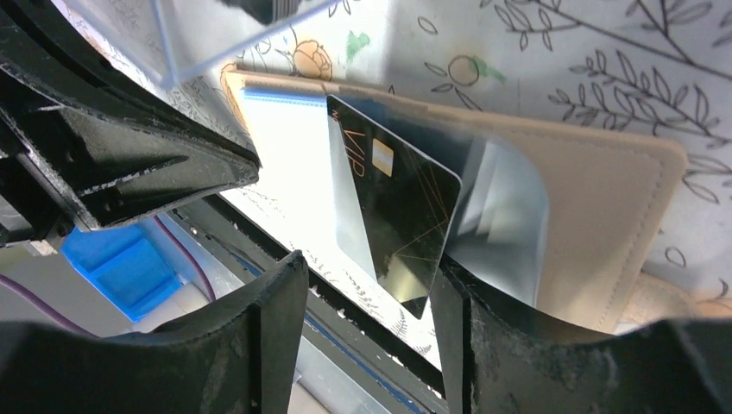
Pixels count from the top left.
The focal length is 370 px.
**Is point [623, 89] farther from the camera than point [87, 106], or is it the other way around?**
point [87, 106]

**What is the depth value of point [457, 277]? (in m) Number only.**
0.111

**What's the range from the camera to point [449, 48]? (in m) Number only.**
0.094

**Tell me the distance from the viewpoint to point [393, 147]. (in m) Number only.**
0.112

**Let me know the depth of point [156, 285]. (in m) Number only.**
0.750

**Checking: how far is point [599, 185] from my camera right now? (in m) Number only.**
0.090

